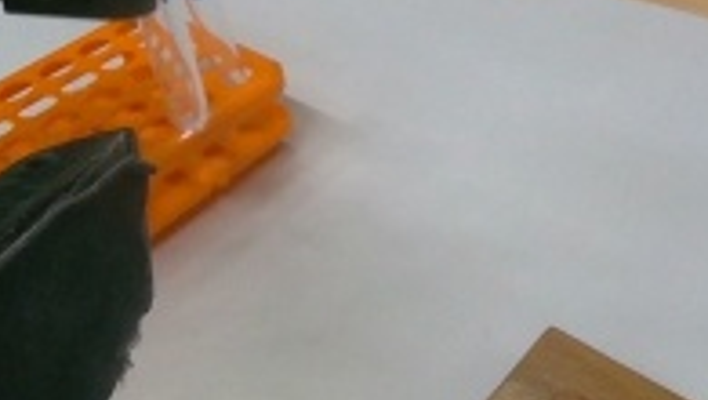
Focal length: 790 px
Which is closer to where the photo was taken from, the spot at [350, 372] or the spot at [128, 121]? the spot at [350, 372]
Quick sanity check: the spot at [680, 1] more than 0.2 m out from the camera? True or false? true
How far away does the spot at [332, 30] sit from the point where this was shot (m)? 0.488 m
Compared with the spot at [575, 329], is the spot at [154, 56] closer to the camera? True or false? true
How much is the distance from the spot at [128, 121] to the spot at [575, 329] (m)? 0.218 m
